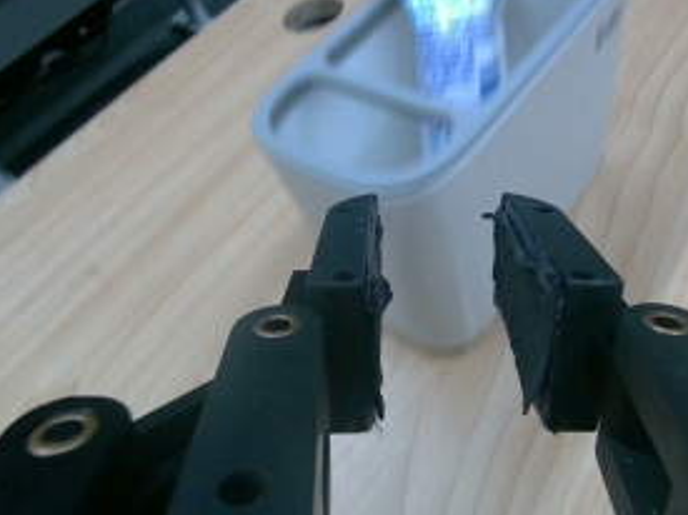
Comparing the surface at (x=466, y=51) and the surface at (x=469, y=411), the smaller distance from the camera belongs to the surface at (x=466, y=51).
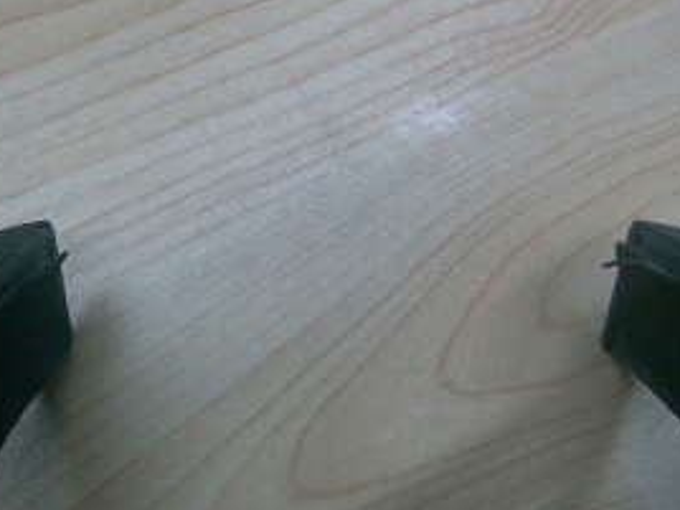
Comparing the surface at (x=650, y=196) and the surface at (x=293, y=493), the smaller distance from the camera belongs to the surface at (x=293, y=493).
